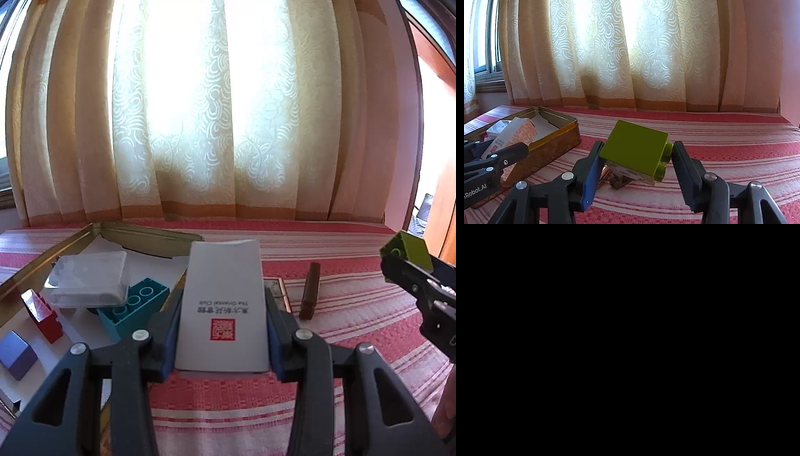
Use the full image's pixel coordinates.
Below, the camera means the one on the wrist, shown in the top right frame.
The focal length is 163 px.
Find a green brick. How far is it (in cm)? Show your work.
Position in the image: (635, 151)
Edge pixels: (605, 142), (668, 161)
Span in pixels = √((668 − 605)² + (161 − 142)²) = 66 px
Actual span ≈ 4.4 cm
Distance from the camera = focal length × actual span / span in pixels = 163 × 4.4 / 66 = 10.9 cm
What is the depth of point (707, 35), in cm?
39.0
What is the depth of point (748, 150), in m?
0.269
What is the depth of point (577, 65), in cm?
48.8
